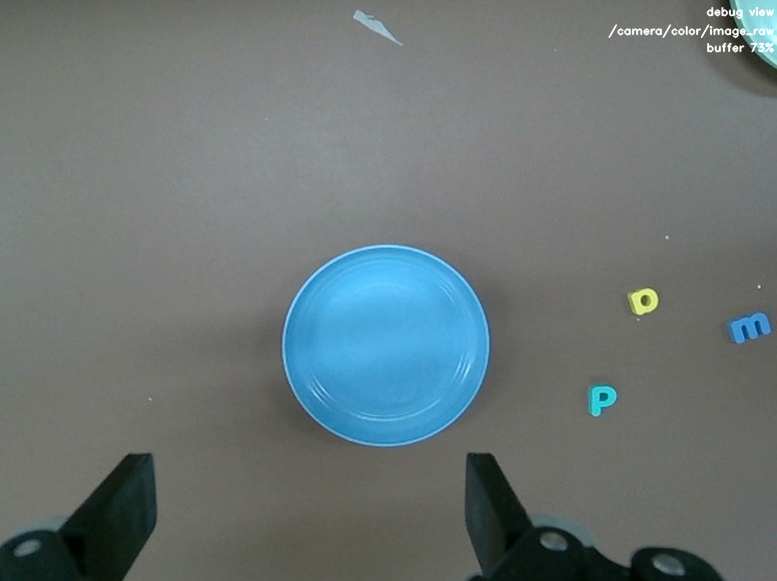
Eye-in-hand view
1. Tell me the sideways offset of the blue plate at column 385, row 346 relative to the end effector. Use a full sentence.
Taken left-right from the claw, the blue plate at column 385, row 346 is located 4.9 centimeters right.
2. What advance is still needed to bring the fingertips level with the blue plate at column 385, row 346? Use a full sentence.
In the gripper's forward direction, the gap from the tips to the blue plate at column 385, row 346 measures 35.4 centimeters.
